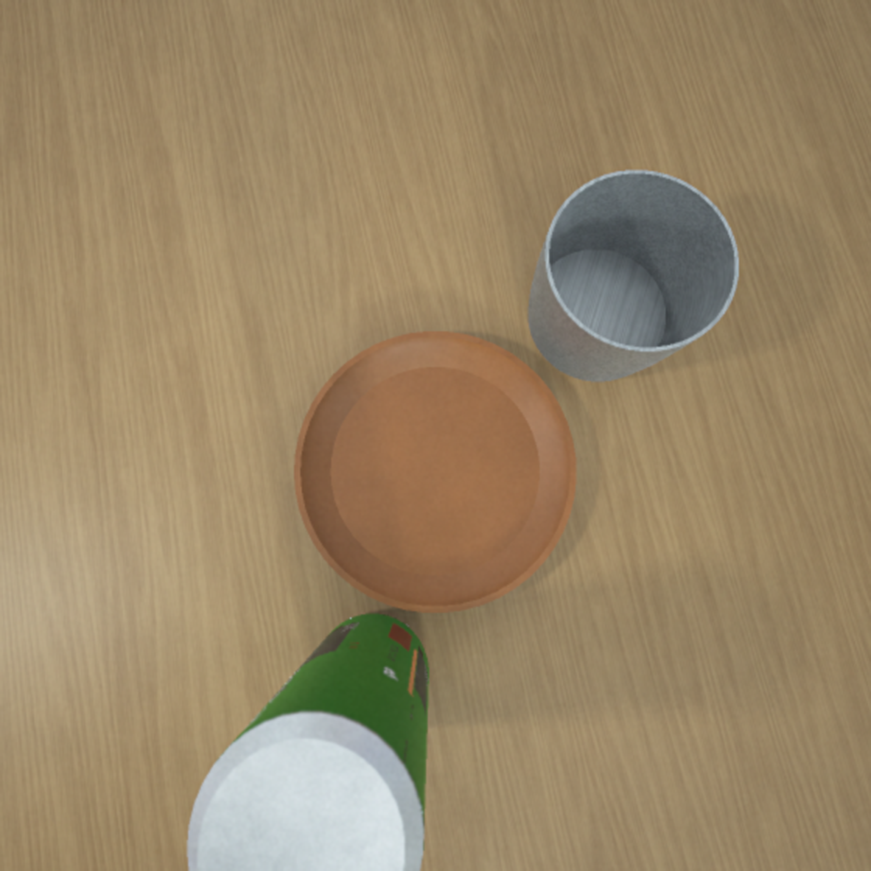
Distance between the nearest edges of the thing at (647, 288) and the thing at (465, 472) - 1.2 centimetres
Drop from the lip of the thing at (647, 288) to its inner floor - 5.6 centimetres
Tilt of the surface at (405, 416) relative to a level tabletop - 0°
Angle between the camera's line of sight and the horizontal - 81°
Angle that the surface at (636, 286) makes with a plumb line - 90°
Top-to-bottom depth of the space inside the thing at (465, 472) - 0.9 centimetres
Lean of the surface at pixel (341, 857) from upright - 90°
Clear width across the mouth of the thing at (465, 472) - 12.8 centimetres
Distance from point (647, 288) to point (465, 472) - 13.3 centimetres
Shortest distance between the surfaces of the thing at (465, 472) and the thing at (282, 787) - 0.6 centimetres
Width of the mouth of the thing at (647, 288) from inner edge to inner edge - 7.5 centimetres
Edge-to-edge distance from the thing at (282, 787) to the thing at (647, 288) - 14.2 centimetres
